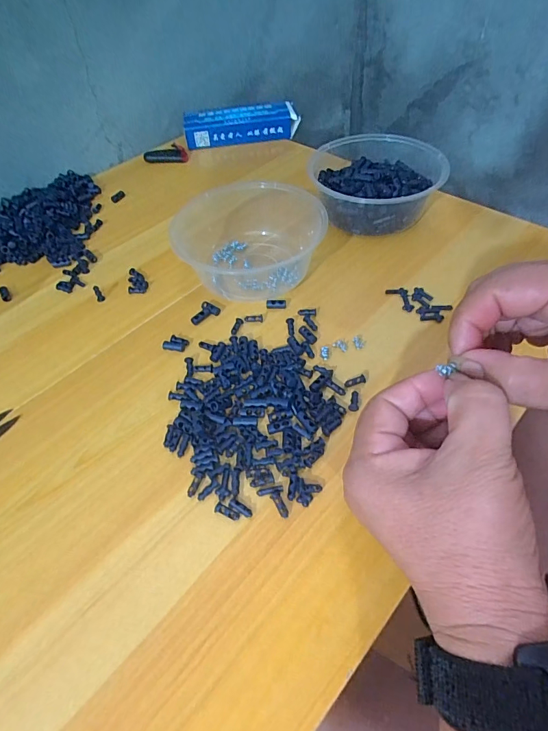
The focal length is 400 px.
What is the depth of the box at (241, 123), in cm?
58.8
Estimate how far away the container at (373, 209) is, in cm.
44.3
